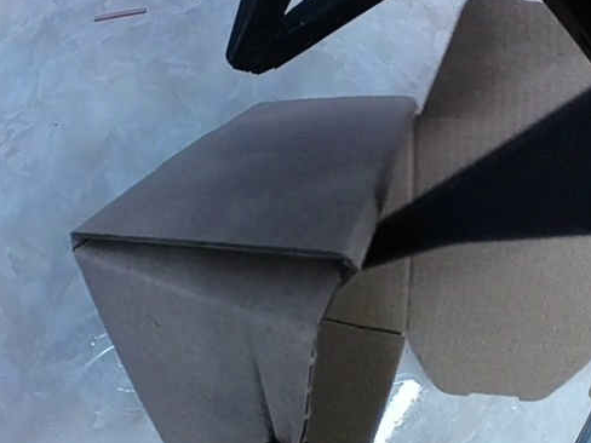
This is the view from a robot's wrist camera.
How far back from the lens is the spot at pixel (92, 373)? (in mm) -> It's 192 mm away.
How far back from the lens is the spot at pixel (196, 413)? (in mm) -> It's 99 mm away.
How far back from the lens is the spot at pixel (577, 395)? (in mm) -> It's 234 mm away.
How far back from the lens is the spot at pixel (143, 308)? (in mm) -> It's 83 mm away.
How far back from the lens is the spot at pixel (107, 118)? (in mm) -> It's 227 mm away.
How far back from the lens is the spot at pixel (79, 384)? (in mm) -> It's 189 mm away.
